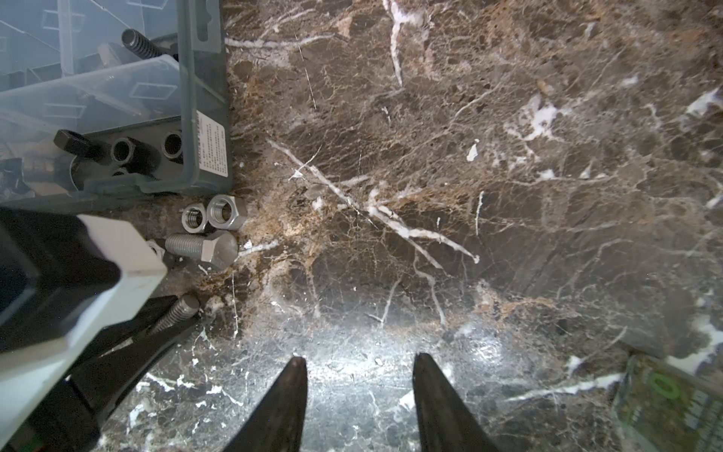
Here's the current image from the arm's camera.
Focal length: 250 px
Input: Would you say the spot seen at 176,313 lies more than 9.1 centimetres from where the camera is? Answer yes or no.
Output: yes
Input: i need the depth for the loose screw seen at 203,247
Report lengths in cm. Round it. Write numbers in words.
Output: seventeen centimetres
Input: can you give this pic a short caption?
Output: a gripper over a marbled surface, with nuts and bolts lying by a clear plastic organizer.
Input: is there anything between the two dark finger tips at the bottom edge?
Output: no, there's nothing gripped between them, just the bare surface showing.
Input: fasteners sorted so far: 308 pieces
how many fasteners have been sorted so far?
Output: 308 pieces
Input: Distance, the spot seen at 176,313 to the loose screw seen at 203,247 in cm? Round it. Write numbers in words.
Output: five centimetres
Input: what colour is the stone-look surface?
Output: it's mostly brown and grey with white veins running through it.
